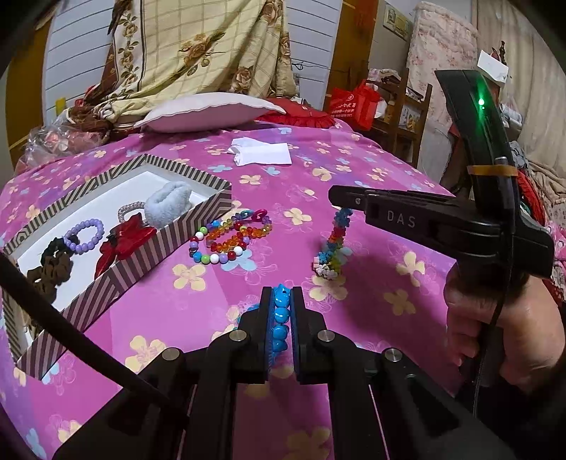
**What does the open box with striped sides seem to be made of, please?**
Cardboard, it seems.

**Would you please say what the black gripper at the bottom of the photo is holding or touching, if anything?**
It appears to be holding a string of blue beads between its fingertips.

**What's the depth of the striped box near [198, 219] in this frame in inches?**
Roughly 9.2 in

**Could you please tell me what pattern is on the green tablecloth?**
The tablecloth is actually pinkish purple rather than green, and it has a flower pattern.

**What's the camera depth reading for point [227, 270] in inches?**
Roughly 8.4 in

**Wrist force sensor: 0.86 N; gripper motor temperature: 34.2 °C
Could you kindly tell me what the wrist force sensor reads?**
The wrist force sensor reads 0.86 N.

